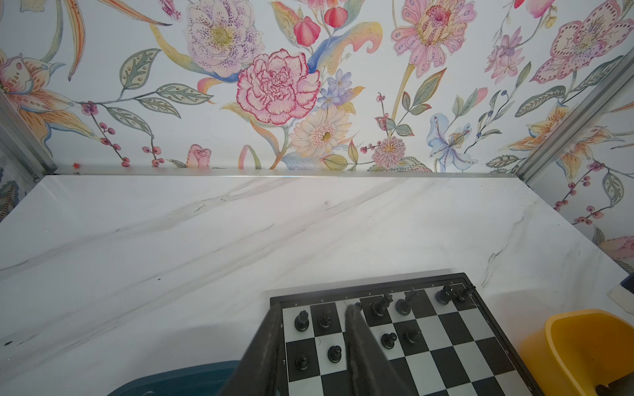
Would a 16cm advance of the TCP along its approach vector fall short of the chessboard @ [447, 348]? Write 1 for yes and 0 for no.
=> 0
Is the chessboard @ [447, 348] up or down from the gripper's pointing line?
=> Down.
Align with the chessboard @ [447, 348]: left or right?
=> Right.
